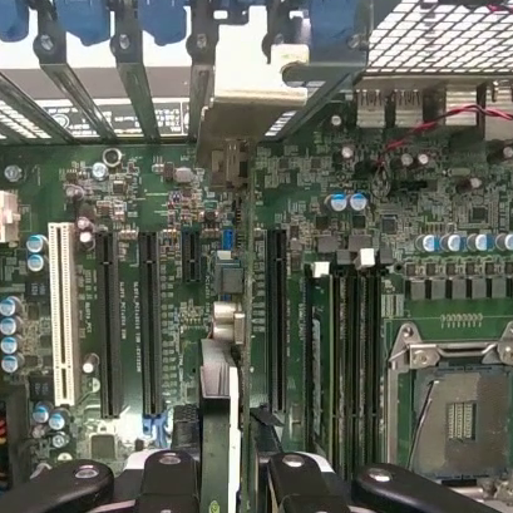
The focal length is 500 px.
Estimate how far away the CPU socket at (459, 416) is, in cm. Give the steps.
True size ≈ 7.3 cm
Edge pixels: (459, 341), (459, 481)
Size in the image = 481 - 341 = 140 px
Depth = focal length · true size / size in the image = 500 · 7.3 / 140 = 26.1 cm
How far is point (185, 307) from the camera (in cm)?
24.4
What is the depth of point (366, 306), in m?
0.244
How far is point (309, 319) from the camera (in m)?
0.245
